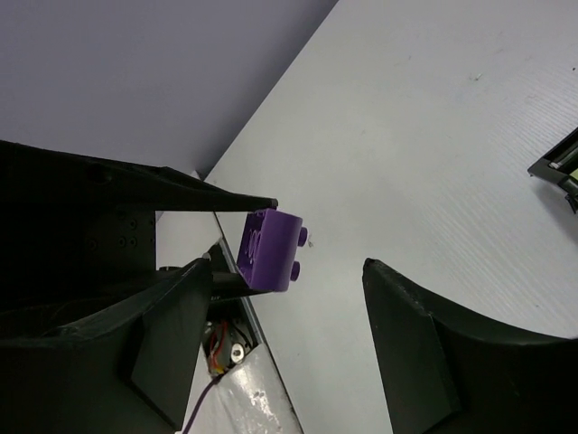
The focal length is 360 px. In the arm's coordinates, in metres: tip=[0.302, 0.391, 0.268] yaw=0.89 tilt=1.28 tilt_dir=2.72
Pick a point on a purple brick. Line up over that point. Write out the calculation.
Purple brick: at (274, 232)
Going straight down, the gripper lands at: (285, 265)
Gap right in the picture ~ 0.005 m, after correcting for the viewing angle (in raw pixels, the point is left of the landing spot)
Gap up in the picture ~ 0.010 m
Picture right, in the arm's axes = (cos(yaw), sin(yaw)) = (cos(0.89), sin(0.89)) = (0.629, 0.777)
Picture up, in the arm's axes = (-sin(yaw), cos(yaw)) = (-0.777, 0.629)
Move = gap right * picture right + gap up * picture up = 0.005 * (0.629, 0.777) + 0.010 * (-0.777, 0.629) = (-0.005, 0.010) m
Target = tip + move = (0.302, 0.391) + (-0.005, 0.010) = (0.297, 0.401) m
Distance to move = sqrt((-0.005)**2 + 0.010**2) = 0.011 m
Already lined up (within 0.02 m)? 0.011 < 0.02, so yes
